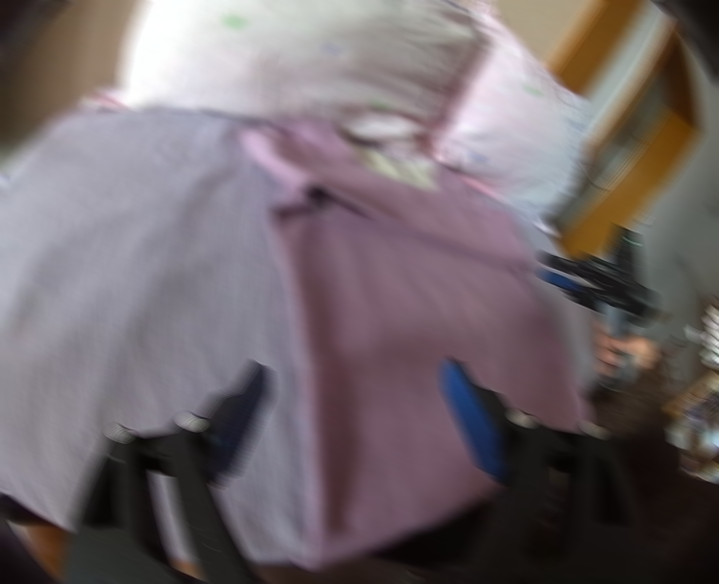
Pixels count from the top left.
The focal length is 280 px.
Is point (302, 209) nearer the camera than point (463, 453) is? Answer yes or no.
no
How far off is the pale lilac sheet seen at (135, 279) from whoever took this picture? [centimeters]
approx. 14.4 cm
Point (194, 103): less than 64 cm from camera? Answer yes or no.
yes
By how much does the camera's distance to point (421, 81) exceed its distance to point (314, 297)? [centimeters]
approx. 13.7 cm
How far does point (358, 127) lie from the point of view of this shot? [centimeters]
approx. 37.0 cm
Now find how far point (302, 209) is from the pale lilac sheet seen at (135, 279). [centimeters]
approx. 16.1 cm
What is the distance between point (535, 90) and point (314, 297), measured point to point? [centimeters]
approx. 58.1 cm
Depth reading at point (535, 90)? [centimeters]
approx. 35.2 cm
